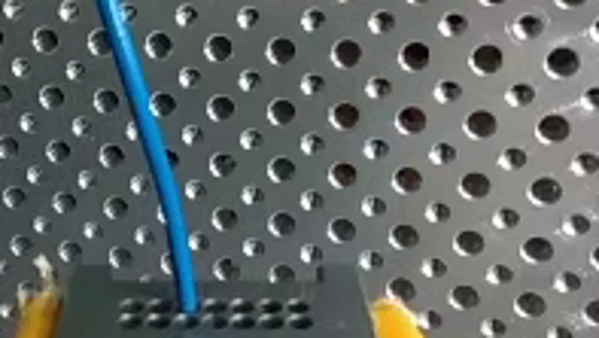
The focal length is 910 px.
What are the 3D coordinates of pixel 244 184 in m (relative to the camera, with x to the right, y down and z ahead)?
(-0.018, 0.005, 0.306)

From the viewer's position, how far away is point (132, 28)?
0.952 ft

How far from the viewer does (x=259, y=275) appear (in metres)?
0.32

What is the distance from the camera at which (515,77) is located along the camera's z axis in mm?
275

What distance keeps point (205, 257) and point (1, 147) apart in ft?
0.27

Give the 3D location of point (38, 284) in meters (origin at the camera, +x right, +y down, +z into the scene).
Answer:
(-0.100, 0.044, 0.341)

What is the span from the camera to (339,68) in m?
0.28

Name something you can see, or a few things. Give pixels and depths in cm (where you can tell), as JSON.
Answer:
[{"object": "grey connector", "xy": [208, 333]}, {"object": "blue cable", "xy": [123, 35]}, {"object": "desk", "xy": [542, 111], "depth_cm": 27.7}]

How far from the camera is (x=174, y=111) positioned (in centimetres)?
30.0

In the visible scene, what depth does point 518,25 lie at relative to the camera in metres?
0.27

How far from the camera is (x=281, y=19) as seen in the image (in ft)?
0.92

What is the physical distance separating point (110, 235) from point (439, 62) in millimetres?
131

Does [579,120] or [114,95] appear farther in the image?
[114,95]

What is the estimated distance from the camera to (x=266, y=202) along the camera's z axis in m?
0.31

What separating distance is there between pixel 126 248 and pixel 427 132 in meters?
0.12

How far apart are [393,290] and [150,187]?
0.09 m

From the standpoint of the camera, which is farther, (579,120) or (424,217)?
(424,217)

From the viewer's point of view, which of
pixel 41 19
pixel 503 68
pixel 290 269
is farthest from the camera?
pixel 290 269
